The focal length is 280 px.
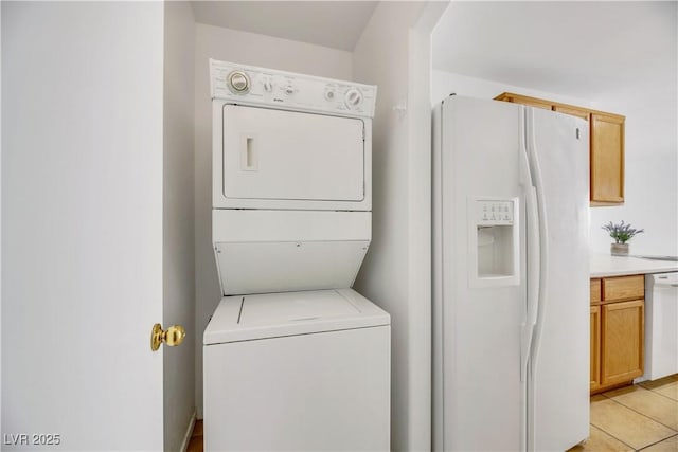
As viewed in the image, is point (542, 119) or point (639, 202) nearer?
point (542, 119)

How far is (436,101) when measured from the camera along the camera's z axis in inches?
110

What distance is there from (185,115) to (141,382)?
5.18 ft

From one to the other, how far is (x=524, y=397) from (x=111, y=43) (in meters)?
2.07

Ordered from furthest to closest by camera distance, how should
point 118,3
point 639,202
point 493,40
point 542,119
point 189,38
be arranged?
point 639,202
point 493,40
point 189,38
point 542,119
point 118,3

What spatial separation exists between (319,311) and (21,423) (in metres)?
0.93

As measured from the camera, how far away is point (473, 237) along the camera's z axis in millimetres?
1343

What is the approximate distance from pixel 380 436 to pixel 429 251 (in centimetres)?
86

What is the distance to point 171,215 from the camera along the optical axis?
1359 mm

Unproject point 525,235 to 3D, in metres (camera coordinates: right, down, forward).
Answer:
(0.96, 0.05, 1.42)

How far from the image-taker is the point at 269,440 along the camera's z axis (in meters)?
1.06

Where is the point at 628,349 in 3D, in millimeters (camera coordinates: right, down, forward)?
(2430, 1040, 2320)

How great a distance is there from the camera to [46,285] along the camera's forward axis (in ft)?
1.52

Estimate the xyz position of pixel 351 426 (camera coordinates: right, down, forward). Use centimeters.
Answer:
(5, 84, 116)

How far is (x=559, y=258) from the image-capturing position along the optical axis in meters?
1.51

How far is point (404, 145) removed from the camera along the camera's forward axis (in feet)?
4.73

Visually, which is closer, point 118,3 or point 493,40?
point 118,3

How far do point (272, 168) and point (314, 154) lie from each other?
0.22 meters

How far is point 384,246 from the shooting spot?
5.50 feet

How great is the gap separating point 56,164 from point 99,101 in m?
0.14

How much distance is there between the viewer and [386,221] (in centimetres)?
165

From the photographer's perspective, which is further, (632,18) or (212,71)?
(632,18)

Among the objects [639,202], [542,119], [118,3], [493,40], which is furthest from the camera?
[639,202]
